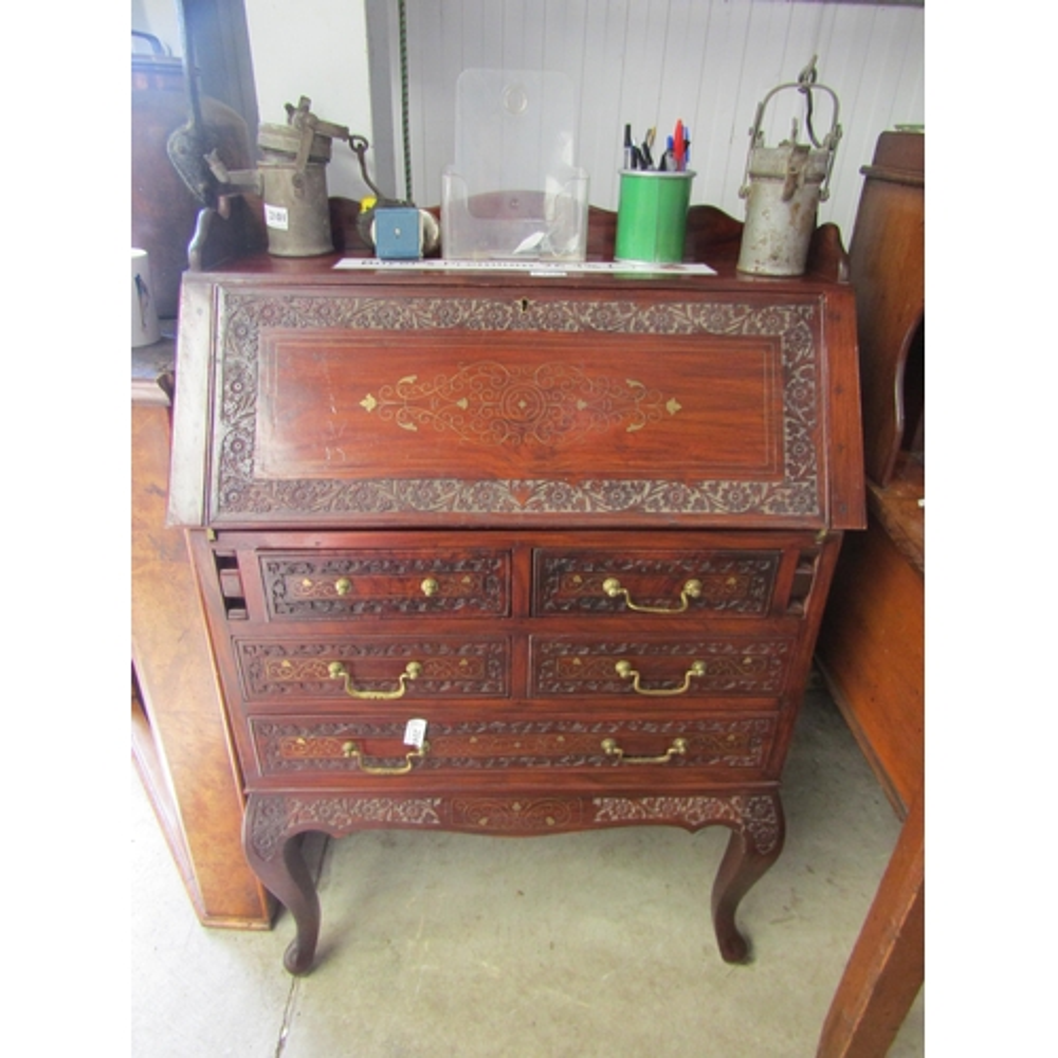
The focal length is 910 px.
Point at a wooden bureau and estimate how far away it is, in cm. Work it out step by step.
Pixel: (513, 549)
Opposite edges: (195, 561), (862, 523)
Apparent size = √((862 − 195)² + (561 − 523)²) = 668 px
Actual size ≈ 70.0 cm
Depth = focal length × actual size ÷ apparent size = 910 × 70.0 ÷ 668 = 95.4 cm
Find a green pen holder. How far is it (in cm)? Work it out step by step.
Pixel: (652, 216)
Opposite edges: (644, 263), (659, 172)
Apparent size = √((659 − 644)² + (263 − 172)²) = 92 px
Actual size ≈ 10.9 cm
Depth = focal length × actual size ÷ apparent size = 910 × 10.9 ÷ 92 = 107.8 cm
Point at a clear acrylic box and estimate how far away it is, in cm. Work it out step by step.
Pixel: (515, 170)
Opposite edges: (515, 70), (515, 259)
Apparent size = 259 − 70 = 189 px
Actual size ≈ 23.7 cm
Depth = focal length × actual size ÷ apparent size = 910 × 23.7 ÷ 189 = 114.1 cm
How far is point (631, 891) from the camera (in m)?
1.329
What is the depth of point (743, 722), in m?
1.044
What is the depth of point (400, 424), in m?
0.938
